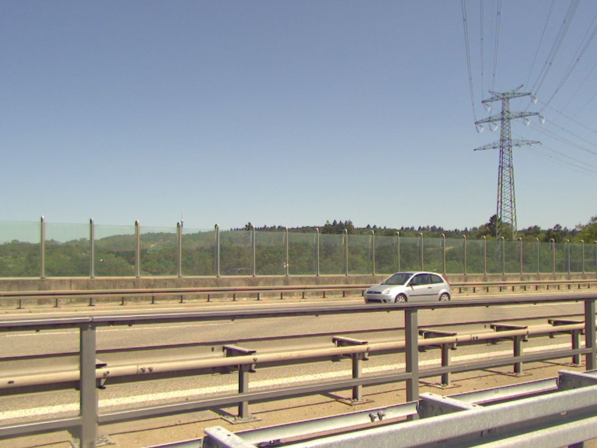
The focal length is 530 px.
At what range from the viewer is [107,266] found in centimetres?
2270

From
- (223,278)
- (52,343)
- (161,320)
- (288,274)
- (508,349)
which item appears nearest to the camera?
(508,349)

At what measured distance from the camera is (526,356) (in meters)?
7.87

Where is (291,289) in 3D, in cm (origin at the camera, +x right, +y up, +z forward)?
(-40, -334, 2783)

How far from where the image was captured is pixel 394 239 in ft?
107

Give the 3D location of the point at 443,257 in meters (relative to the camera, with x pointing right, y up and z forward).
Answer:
(9.27, -2.12, 34.68)

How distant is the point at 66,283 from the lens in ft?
70.8

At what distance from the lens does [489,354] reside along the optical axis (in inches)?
347

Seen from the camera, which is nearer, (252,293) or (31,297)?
(31,297)

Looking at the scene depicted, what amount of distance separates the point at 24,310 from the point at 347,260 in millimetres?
17378

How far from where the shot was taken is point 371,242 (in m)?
31.2

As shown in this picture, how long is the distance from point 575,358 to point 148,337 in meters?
7.88

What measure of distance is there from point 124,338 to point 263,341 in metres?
2.88

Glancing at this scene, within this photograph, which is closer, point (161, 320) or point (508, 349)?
point (508, 349)

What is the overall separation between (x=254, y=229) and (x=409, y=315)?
12.6 m

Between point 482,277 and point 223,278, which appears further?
point 482,277

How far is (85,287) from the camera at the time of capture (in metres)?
20.8

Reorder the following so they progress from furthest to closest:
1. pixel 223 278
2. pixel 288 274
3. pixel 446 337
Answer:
pixel 288 274 → pixel 223 278 → pixel 446 337

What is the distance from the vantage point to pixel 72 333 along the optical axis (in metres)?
11.5

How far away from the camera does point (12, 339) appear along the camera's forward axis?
10.5 meters

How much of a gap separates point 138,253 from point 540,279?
28.6m

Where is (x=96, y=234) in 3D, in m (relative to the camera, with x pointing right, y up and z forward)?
(-8.81, -0.44, 22.60)

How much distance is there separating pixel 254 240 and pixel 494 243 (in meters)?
19.6
